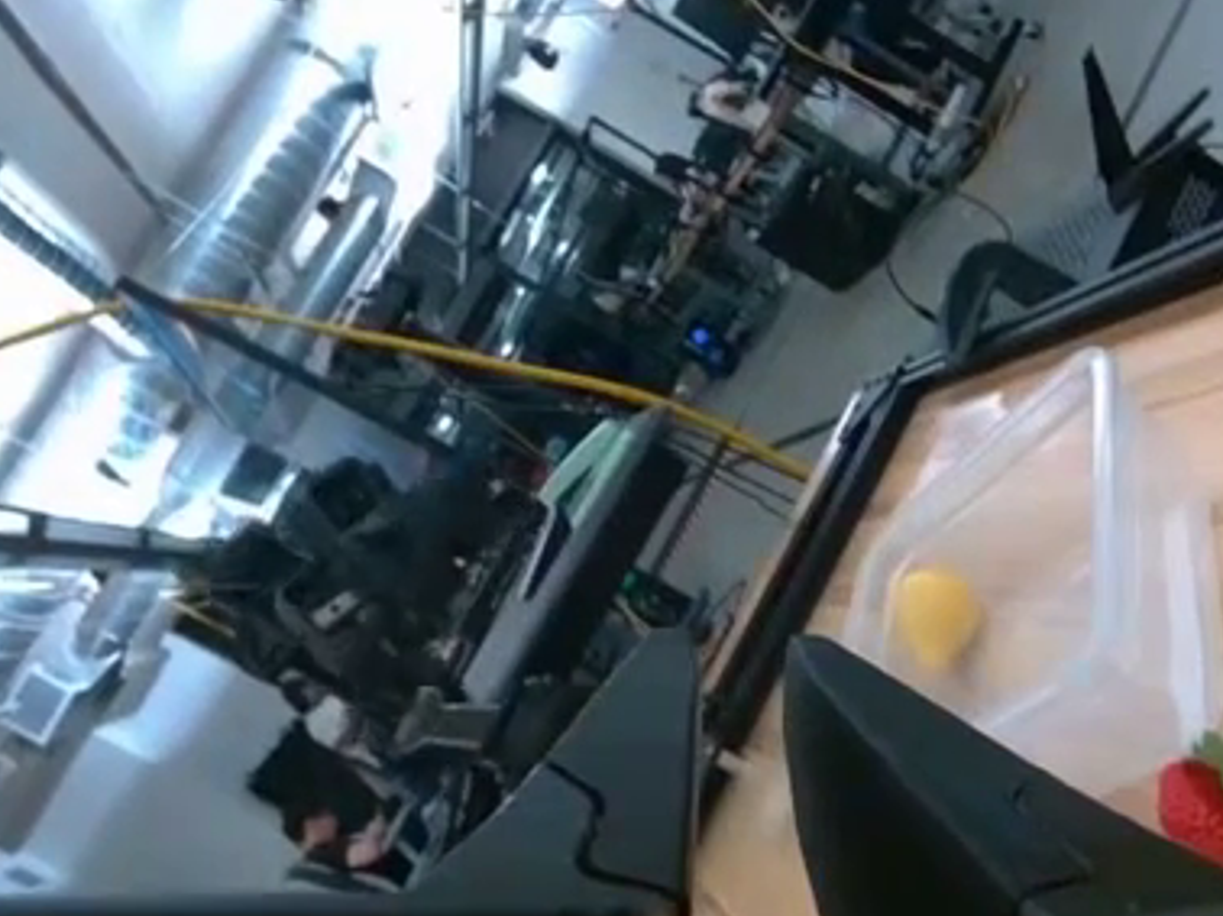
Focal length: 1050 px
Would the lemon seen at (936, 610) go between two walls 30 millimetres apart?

No

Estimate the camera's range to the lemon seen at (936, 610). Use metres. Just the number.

0.52

